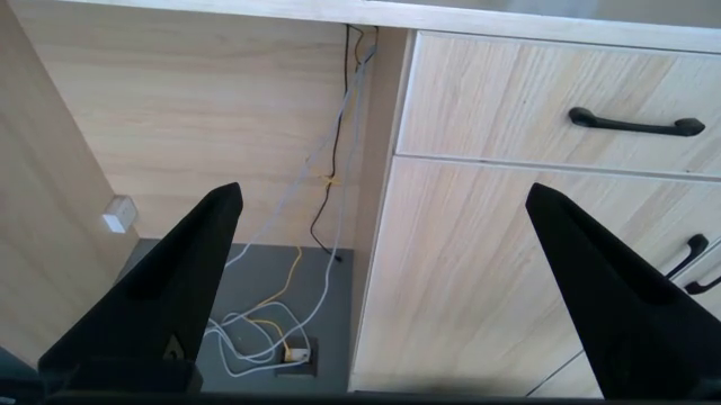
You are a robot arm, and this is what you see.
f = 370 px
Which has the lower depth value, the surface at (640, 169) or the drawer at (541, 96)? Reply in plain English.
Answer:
The drawer at (541, 96), by the look of it.
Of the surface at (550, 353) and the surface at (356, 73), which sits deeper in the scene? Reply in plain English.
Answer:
The surface at (356, 73) is further.
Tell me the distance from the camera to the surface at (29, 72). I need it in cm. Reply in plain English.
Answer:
It's about 79.5 centimeters away.
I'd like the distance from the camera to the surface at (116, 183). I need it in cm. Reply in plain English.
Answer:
That's 106.9 centimeters.
